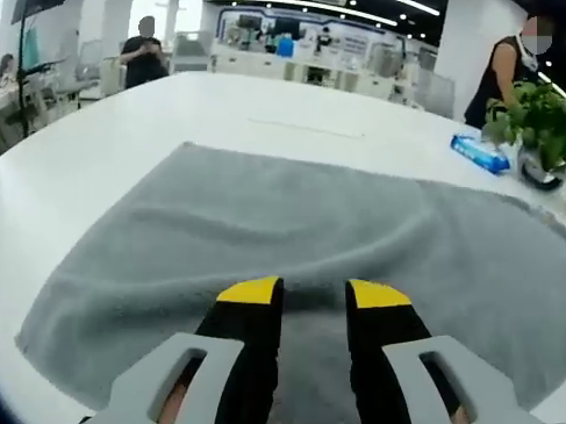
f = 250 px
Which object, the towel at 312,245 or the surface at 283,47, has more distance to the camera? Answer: The surface at 283,47.
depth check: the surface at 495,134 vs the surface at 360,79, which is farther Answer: The surface at 360,79.
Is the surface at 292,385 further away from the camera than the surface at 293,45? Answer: Nope.
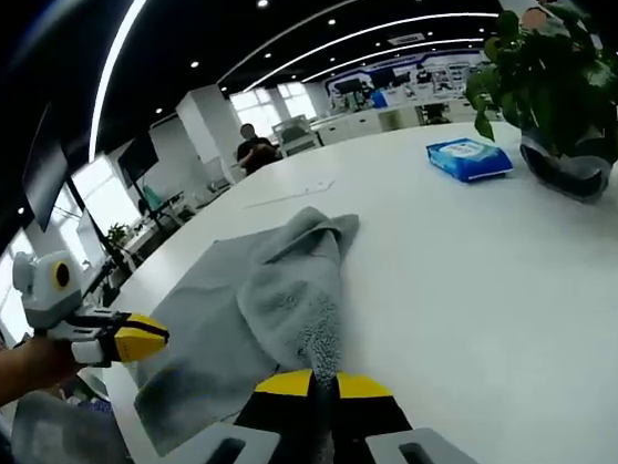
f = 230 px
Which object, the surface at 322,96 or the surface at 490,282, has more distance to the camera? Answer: The surface at 322,96.
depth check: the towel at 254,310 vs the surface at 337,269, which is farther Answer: The surface at 337,269.
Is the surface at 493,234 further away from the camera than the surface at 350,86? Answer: Nope.
